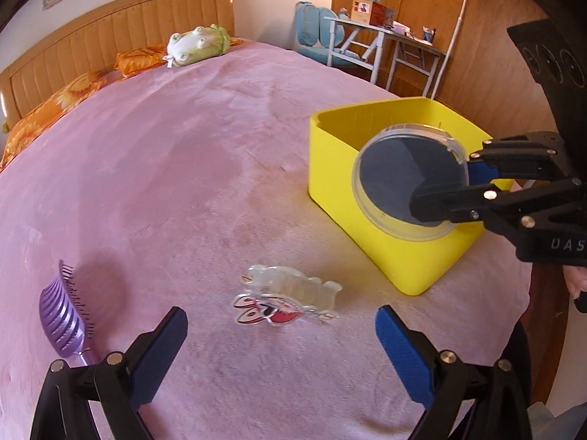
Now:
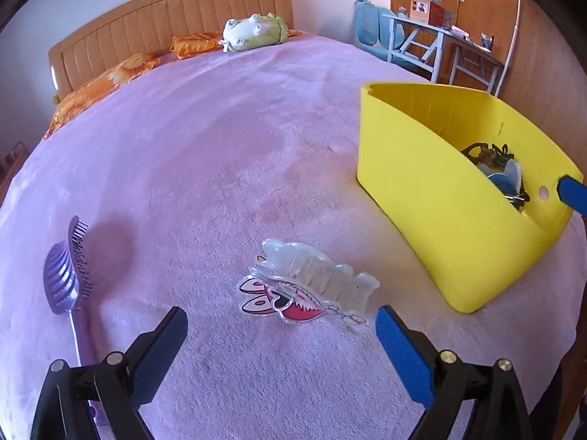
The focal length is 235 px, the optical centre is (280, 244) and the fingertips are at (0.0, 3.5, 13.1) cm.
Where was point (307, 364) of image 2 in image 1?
[297, 354]
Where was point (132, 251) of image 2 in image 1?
[125, 287]
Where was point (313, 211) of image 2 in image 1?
[277, 230]
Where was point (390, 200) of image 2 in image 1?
[341, 212]
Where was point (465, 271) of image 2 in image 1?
[411, 262]
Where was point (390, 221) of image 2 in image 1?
[341, 229]
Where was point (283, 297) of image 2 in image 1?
[270, 307]
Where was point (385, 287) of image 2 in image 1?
[346, 286]
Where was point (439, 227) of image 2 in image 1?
[383, 232]
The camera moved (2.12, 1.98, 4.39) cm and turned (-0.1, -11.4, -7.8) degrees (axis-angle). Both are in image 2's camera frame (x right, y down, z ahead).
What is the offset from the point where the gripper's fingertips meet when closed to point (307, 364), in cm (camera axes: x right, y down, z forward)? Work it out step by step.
In image 1: (297, 354)
Lens distortion: too large to triangulate
Depth by eye ≈ 14.4 cm
Right of the camera ≈ 1.8 cm
Down from the camera ≈ 8.1 cm
From the fingertips = (right, down, depth) - fingertips = (1.8, 8.1, 14.4) - (0.0, 3.5, 13.1) = (1.8, 4.6, 1.3) cm
Between the fingers? no
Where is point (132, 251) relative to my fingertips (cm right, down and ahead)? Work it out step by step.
In image 1: (125, 287)
Lens distortion: too large to triangulate
Depth by eye ≈ 21.1 cm
Right of the camera ≈ -15.5 cm
Down from the camera ≈ 0.7 cm
From the fingertips = (right, down, depth) - fingertips = (-15.5, 0.7, 21.1) - (0.0, 3.5, 13.1) = (-15.5, -2.8, 8.0) cm
Between the fingers? no
